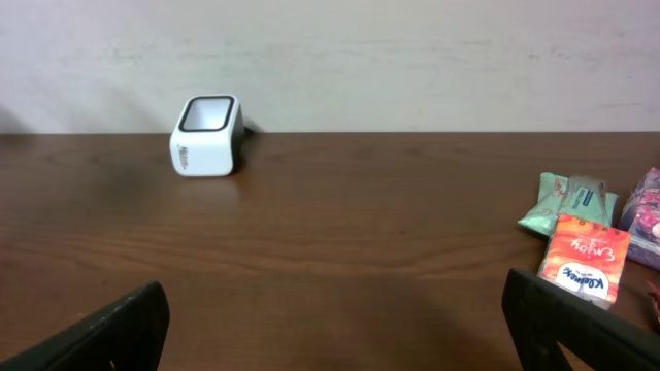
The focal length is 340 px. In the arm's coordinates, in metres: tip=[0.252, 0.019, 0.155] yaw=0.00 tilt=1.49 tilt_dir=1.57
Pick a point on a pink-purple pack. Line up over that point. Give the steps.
Pink-purple pack: at (648, 215)
Where the gripper would land: below the image
Error right in the image ≈ 0.290 m
Error up in the image ≈ 0.185 m
Image right, in the arm's axes = (cos(yaw), sin(yaw)) = (cos(0.00), sin(0.00)) = (1.000, 0.000)
Image up, in the arm's axes = (-sin(yaw), cos(yaw)) = (0.000, 1.000)
Move = error right · image right + error up · image up = 0.290 · (1.000, 0.000) + 0.185 · (0.000, 1.000) = (0.290, 0.185) m
New position = tip + move = (0.252, 0.019) + (0.290, 0.185) = (0.542, 0.204) m
Length of the move = √(0.290² + 0.185²) = 0.344 m
Lined up to begin with (within 0.02 m)? 0.344 ≥ 0.02, so no
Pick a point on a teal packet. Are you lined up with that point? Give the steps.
Teal packet: at (567, 200)
Where the gripper would land: below the image
Error right in the image ≈ 0.245 m
Error up in the image ≈ 0.226 m
Image right, in the arm's axes = (cos(yaw), sin(yaw)) = (cos(0.00), sin(0.00)) = (1.000, 0.000)
Image up, in the arm's axes = (-sin(yaw), cos(yaw)) = (0.000, 1.000)
Move = error right · image right + error up · image up = 0.245 · (1.000, 0.000) + 0.226 · (0.000, 1.000) = (0.245, 0.226) m
New position = tip + move = (0.252, 0.019) + (0.245, 0.226) = (0.497, 0.245) m
Length of the move = √(0.245² + 0.226²) = 0.333 m
Lined up (within 0.02 m)? 0.333 ≥ 0.02, so no
